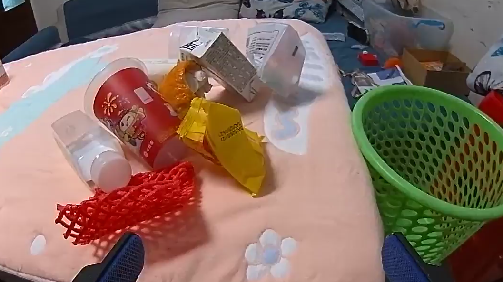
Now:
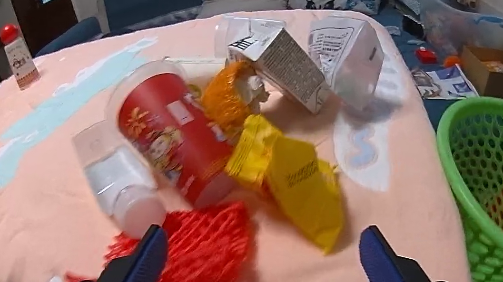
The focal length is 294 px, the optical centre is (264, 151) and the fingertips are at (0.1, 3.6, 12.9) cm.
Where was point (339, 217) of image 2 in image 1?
[262, 168]
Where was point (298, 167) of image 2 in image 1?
[227, 126]
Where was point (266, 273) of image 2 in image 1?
[208, 212]
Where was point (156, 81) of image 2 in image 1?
[124, 73]
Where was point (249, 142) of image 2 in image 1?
[193, 114]
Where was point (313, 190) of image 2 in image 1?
[240, 144]
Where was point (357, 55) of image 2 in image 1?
[282, 52]
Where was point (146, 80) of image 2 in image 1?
[116, 73]
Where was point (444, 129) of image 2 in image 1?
[359, 108]
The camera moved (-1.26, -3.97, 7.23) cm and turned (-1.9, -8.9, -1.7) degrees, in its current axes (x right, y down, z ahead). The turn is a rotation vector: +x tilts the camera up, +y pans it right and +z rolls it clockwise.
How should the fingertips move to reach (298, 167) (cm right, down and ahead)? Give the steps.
Same point in image 1: (227, 126)
Lens distortion: small
Without the rotation = (227, 126) rotated by (1.9, 8.9, 1.7) degrees = (274, 116)
Shift in y = 116 - 167 = -51 px
Pixels from centre = 116 - 151 = -35 px
Depth = (focal length * move down - pixels from centre * move ahead) / shift = (294 * (-3.97) - (-35) * 7.23) / (-51) = (-1167.18 - (-253.05)) / (-51) = -914.13 / (-51) = 17.9 cm
Right of the camera = (x - centre x) * depth / focal length = (298 - 264) * 17.9 / 294 = 2.1 cm
Down from the camera = (y - centre y) * depth / focal length = (167 - 151) * 17.9 / 294 = 1.0 cm
Offset = (right, down, depth) - fingertips = (2.1, 1.0, 17.9) - (0.1, 3.6, 12.9) = (2.0, -2.6, 5.0) cm
Between the fingers? no
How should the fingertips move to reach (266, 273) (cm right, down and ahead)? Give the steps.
Same point in image 1: (208, 212)
Lens distortion: too large to triangulate
Depth ≈ 19.4 cm
Right of the camera ≈ 0.1 cm
Down from the camera ≈ 8.6 cm
Offset = (right, down, depth) - fingertips = (0.1, 8.6, 19.4) - (0.1, 3.6, 12.9) = (0.0, 5.0, 6.5) cm
Between the fingers? no
